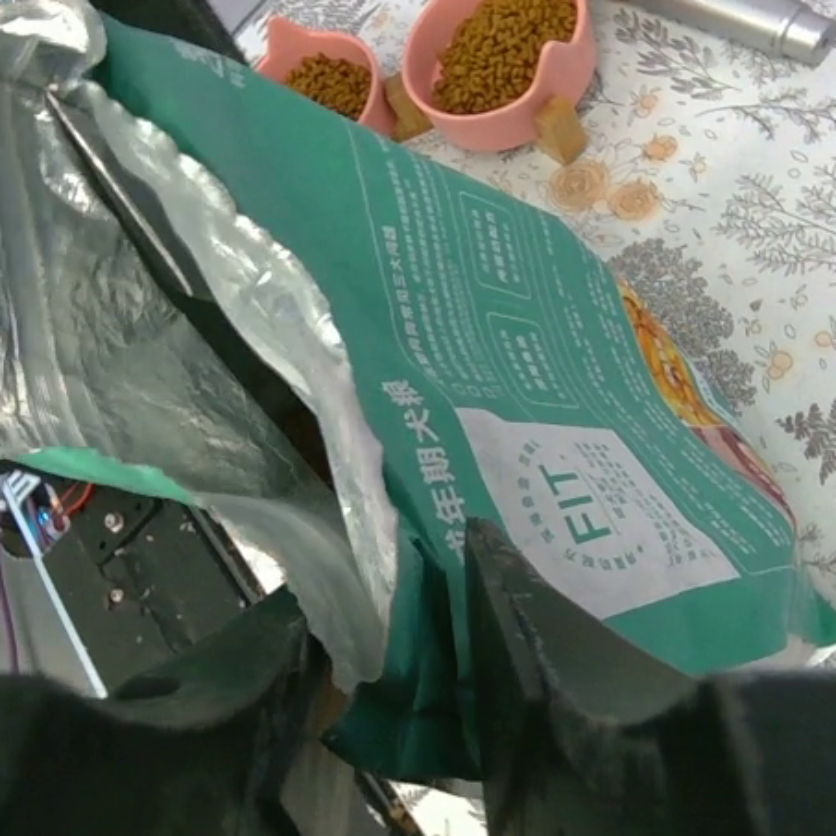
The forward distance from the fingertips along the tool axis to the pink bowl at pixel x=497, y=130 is 40.2cm.
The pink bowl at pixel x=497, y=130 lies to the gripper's right.
